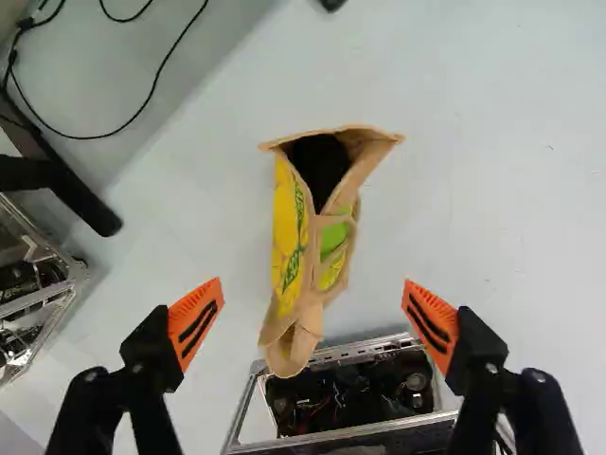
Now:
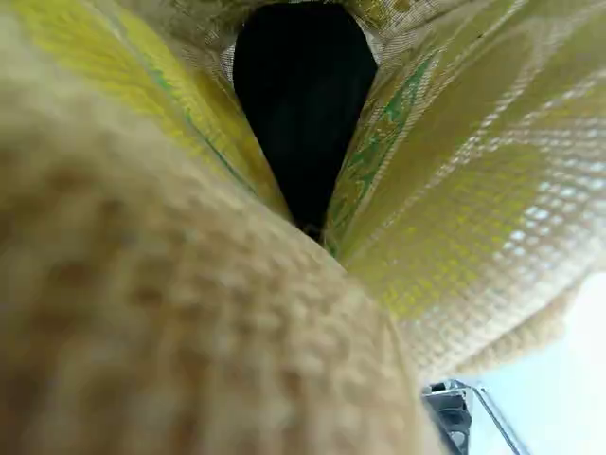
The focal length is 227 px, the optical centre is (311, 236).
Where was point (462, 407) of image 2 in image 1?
[423, 357]
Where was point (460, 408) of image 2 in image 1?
[422, 358]
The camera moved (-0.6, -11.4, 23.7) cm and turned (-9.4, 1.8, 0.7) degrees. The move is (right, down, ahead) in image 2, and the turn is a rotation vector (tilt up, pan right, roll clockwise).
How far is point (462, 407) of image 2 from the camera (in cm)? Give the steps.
In image 1: (423, 357)
Lens distortion: small
Without the rotation = (423, 357) rotated by (9.4, -1.8, -0.7) degrees = (408, 310)
Shift in y = 310 − 407 = -97 px
Pixels from centre = 310 − 236 = 74 px
Depth = (focal length × move down − pixels from centre × move ahead) ÷ shift = (227 × (-11.4) − 74 × 23.7) ÷ (-97) = (-2587.8 − 1753.8) ÷ (-97) = -4341.6 ÷ (-97) = 44.8 cm
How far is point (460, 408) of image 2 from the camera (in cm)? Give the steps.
In image 1: (422, 358)
Lens distortion: small
Without the rotation = (422, 358) rotated by (9.4, -1.8, -0.7) degrees = (407, 311)
Shift in y = 311 − 408 = -97 px
Pixels from centre = 311 − 236 = 75 px
Depth = (focal length × move down − pixels from centre × move ahead) ÷ shift = (227 × (-11.4) − 75 × 23.7) ÷ (-97) = (-2587.8 − 1777.5) ÷ (-97) = -4365.3 ÷ (-97) = 45.0 cm
